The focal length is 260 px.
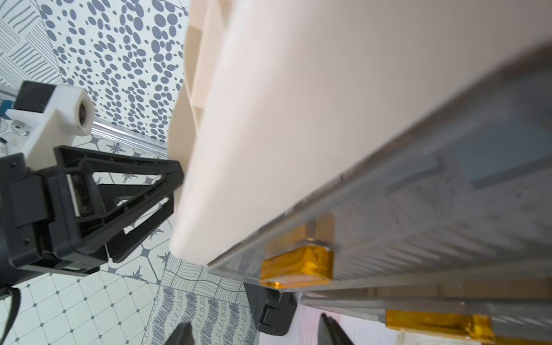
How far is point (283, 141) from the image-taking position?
0.048 meters

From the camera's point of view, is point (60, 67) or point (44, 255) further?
point (60, 67)

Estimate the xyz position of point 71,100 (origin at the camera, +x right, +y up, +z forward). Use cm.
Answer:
(-16.5, 5.4, 19.8)

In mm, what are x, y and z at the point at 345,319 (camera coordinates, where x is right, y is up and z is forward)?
(94, -191, 363)

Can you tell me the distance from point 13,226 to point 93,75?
539 mm

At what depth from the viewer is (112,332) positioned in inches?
19.93

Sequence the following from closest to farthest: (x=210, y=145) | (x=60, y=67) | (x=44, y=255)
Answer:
(x=210, y=145)
(x=44, y=255)
(x=60, y=67)

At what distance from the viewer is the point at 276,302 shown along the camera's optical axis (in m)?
0.466

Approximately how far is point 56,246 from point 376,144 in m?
0.176

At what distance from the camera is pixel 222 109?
4.7cm

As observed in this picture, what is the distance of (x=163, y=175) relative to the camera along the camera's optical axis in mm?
186

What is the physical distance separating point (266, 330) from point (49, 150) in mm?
433

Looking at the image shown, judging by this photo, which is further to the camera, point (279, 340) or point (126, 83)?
point (126, 83)

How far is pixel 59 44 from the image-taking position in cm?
49.3

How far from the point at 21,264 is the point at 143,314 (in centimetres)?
51.5

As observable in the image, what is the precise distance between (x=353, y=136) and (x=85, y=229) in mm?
173

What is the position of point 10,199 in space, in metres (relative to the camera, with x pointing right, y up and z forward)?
(-0.151, -0.015, 0.133)

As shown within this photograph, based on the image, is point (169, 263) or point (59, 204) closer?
point (59, 204)

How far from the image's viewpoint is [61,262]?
155 millimetres

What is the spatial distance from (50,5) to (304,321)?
68.2 cm

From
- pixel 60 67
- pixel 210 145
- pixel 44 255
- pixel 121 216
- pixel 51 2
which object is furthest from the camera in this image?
pixel 60 67

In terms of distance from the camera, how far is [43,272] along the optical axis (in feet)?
0.487

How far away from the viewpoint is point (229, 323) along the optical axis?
24.27 inches
